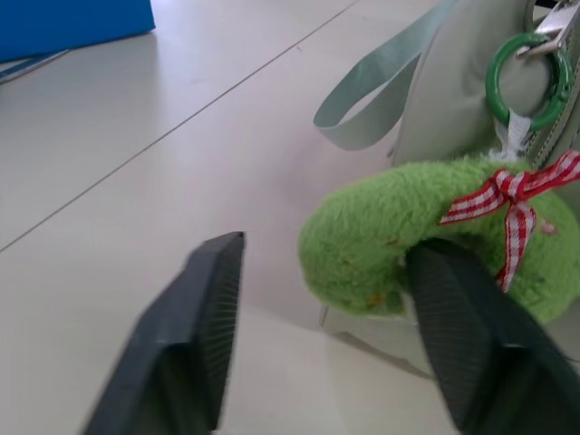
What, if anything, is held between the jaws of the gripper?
Nothing appears gripped; the jaws are open.
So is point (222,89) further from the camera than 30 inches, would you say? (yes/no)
no
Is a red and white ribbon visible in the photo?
Yes, a red and white ribbon is visible.
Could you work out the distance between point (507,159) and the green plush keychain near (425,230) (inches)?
1.1
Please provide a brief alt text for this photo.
Green plush keychain beside a pale bag
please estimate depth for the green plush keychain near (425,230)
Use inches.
3.3
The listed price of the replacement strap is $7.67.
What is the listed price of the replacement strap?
The listed price of the replacement strap is $7.67.
